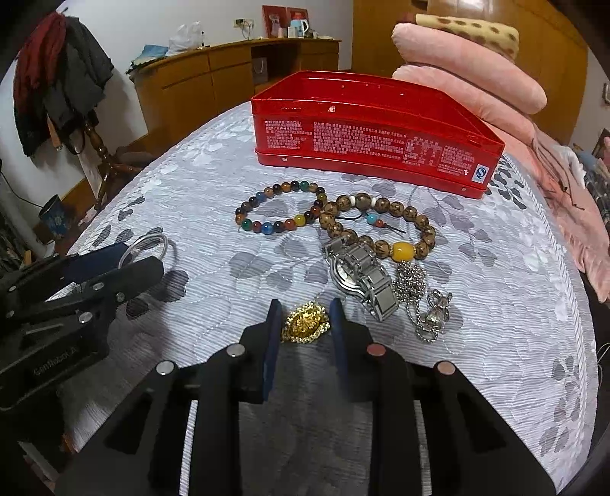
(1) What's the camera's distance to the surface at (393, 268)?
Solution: 14.2 cm
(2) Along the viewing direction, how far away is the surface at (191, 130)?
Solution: 129.6 cm
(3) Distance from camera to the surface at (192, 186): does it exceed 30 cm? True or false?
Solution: false
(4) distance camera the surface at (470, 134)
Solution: 14.6 cm
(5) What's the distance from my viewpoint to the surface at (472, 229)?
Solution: 16.5 cm
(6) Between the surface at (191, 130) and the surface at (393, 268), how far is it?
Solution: 164.1 cm
